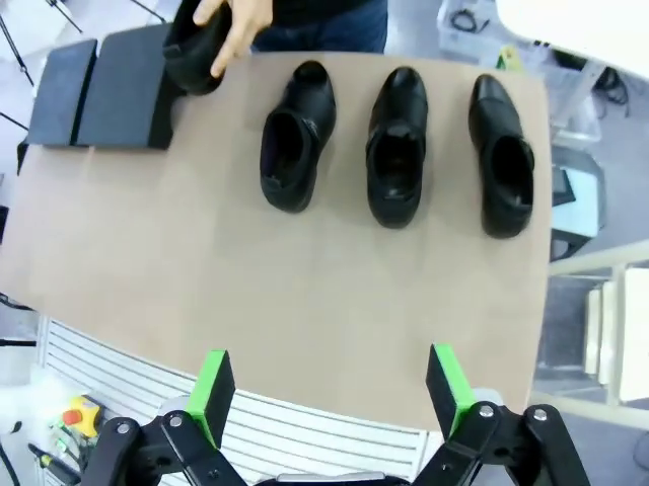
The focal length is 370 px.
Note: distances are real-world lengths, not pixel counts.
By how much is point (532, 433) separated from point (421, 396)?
0.428m

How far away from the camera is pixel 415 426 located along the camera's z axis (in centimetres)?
47.1

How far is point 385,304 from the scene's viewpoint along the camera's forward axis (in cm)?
51.1

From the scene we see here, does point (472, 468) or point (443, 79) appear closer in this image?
point (472, 468)

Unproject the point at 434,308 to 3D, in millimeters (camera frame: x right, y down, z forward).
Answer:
(150, 80, 497)

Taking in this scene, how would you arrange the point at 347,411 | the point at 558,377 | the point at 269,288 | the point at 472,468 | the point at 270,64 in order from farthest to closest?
the point at 558,377 > the point at 270,64 > the point at 269,288 > the point at 347,411 > the point at 472,468

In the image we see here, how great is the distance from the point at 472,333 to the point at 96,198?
726mm

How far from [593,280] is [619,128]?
78.0 centimetres

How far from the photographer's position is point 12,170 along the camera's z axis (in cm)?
206.6

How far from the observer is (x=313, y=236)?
1.798ft

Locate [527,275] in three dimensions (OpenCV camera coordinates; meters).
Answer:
(0.291, 0.036, 0.479)

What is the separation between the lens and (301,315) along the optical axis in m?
0.530

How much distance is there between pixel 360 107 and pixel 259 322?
37.7 centimetres

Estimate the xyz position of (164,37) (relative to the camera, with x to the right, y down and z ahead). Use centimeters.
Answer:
(-29.7, -39.1, 55.1)

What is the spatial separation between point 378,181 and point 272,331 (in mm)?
264

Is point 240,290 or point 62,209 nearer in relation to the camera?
point 240,290

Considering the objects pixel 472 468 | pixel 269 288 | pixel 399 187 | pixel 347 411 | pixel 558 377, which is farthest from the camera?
pixel 558 377

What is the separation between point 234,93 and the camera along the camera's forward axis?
0.623 metres

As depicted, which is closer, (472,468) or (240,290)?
(472,468)

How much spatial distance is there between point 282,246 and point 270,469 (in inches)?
17.23

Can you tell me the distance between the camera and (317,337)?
1.705 ft

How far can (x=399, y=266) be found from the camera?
51.7 centimetres

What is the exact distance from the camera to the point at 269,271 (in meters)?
0.551
